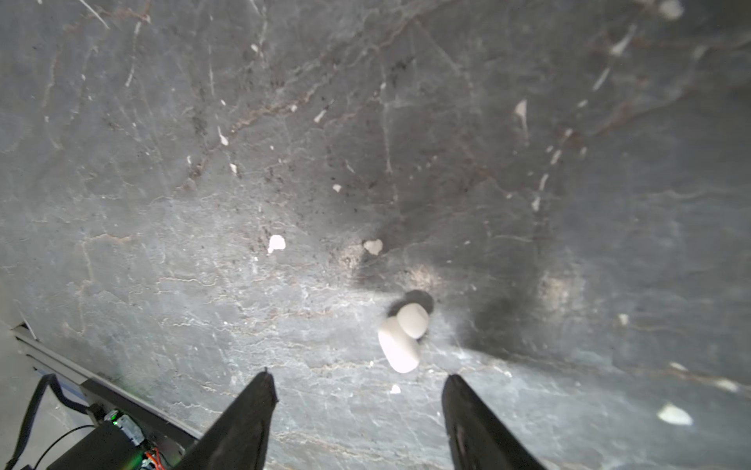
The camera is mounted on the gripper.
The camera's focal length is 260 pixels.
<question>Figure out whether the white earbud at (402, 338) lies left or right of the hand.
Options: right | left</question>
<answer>right</answer>
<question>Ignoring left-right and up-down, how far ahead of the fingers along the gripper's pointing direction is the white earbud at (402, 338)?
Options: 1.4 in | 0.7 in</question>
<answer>0.7 in</answer>
